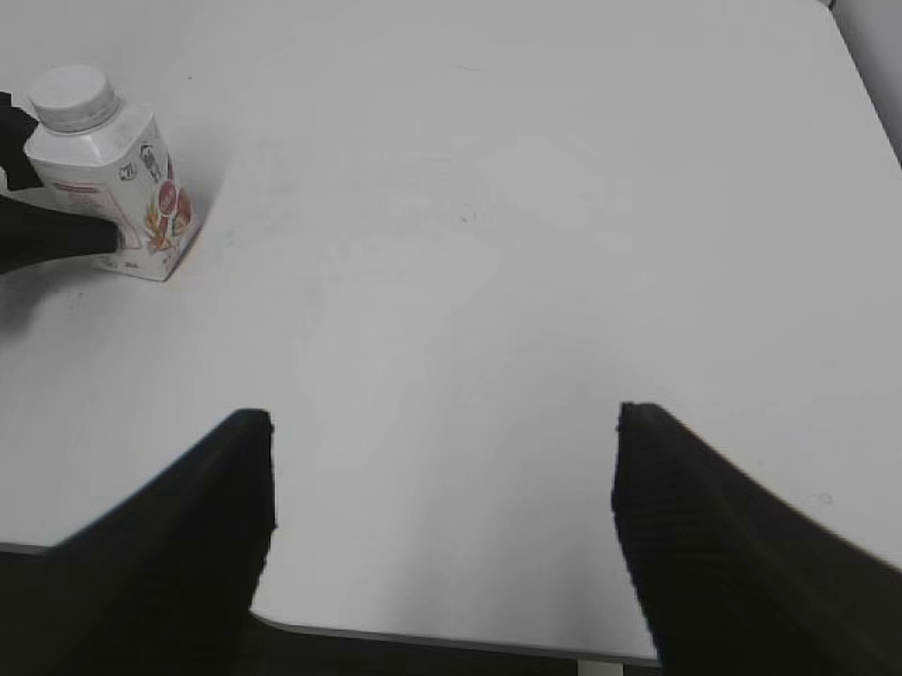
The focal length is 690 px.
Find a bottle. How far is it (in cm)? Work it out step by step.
Position in the image: (124, 190)
Endpoints: (50, 73), (172, 269)
Apparent size = √((172 - 50)² + (269 - 73)²) = 231 px
Physical size ≈ 13.0 cm
Depth = focal length · physical size / apparent size = 690 · 13.0 / 231 = 38.8 cm
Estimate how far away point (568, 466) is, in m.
0.375
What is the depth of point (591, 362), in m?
0.416
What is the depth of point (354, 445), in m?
0.379
